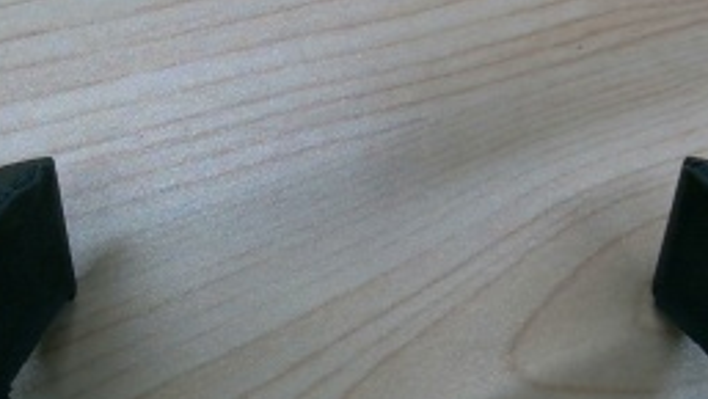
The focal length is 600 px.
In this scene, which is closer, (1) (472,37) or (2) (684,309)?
(2) (684,309)

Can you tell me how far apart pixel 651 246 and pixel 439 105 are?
0.048 m

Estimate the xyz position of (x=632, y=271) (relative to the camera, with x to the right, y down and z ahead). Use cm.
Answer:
(5.1, 1.3, 11.4)

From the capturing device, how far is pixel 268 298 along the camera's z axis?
4.20 inches

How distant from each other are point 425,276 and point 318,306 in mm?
20

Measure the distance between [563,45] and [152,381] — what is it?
104 millimetres

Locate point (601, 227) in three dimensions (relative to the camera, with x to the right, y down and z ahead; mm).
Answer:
(47, 5, 116)

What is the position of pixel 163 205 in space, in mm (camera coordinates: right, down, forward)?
(-36, 1, 111)

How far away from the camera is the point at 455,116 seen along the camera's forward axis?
119 millimetres

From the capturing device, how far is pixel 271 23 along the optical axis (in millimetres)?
123

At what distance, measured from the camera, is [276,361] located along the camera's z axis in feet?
0.338

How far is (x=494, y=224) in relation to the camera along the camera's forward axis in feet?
0.376

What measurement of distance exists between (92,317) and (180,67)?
0.169 feet

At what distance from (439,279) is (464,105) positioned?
0.115ft

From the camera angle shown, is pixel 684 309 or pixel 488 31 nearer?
pixel 684 309

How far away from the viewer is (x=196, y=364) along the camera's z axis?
10.2 centimetres

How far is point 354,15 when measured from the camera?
125 mm

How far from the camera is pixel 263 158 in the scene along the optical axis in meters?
0.115

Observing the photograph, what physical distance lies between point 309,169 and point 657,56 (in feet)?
0.250

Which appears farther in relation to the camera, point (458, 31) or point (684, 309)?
point (458, 31)

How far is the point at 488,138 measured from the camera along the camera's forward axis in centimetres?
11.9
